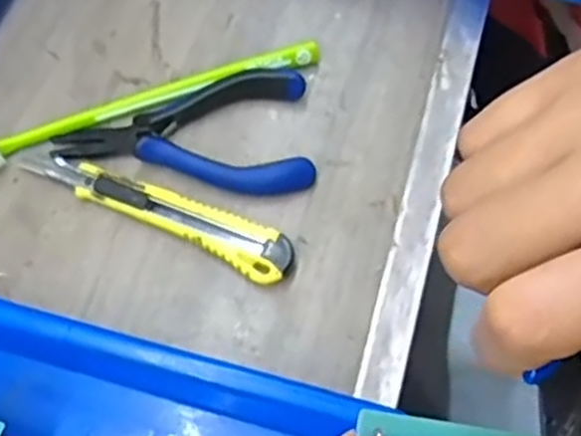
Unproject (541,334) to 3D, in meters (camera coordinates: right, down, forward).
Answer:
(0.048, 0.022, 0.145)

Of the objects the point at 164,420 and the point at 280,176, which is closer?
the point at 164,420

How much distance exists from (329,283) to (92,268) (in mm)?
112

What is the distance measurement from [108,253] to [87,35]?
0.127 m

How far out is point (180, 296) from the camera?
35.3cm

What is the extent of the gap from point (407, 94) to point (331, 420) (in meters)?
0.171

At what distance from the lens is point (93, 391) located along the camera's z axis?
33.2 centimetres

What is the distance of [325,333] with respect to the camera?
0.344 meters

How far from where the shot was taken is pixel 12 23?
41.2cm

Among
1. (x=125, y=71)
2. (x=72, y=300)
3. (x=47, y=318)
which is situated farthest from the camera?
(x=125, y=71)

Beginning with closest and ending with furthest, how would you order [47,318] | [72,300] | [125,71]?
[47,318]
[72,300]
[125,71]

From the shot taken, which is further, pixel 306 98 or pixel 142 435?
pixel 306 98

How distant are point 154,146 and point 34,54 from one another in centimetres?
9.7

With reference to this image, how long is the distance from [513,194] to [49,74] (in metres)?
0.299

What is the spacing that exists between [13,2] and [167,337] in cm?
20.9

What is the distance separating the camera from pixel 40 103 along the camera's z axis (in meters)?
0.390

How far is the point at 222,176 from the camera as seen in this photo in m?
0.365

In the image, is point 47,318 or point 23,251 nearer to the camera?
point 47,318

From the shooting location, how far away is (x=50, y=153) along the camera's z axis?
0.373 metres

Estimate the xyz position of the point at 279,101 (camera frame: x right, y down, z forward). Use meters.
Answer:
(-0.006, -0.059, 0.385)

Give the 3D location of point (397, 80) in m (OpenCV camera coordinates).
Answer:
(0.055, -0.071, 0.389)

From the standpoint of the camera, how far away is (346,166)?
0.373m

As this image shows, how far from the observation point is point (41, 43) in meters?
0.407
